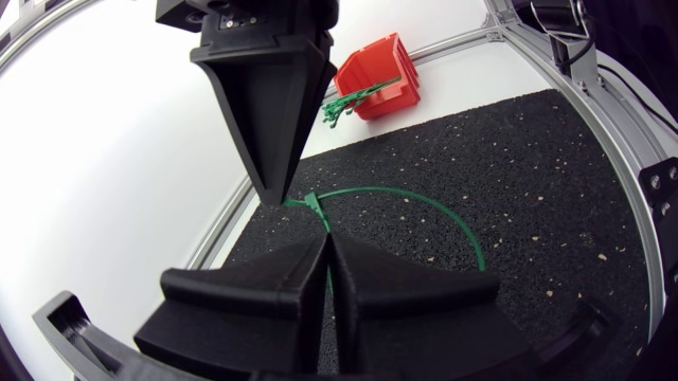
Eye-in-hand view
**How far from the camera would you say the black mat @ (531,159) is? Use cm. Reply in plain English.**
It's 19.5 cm away.

**What is the Euclidean distance between the black mat @ (531,159) and the surface at (408,178)? Use cm. Reply in plain English.**
Straight line: 16.1 cm.

**Which has the lower depth value, the surface at (280,216) or the surface at (408,178)? Reply in plain English.**
I'd say the surface at (408,178).

**closer one? the surface at (395,10) / the surface at (158,247)
Reply in plain English.**
the surface at (158,247)

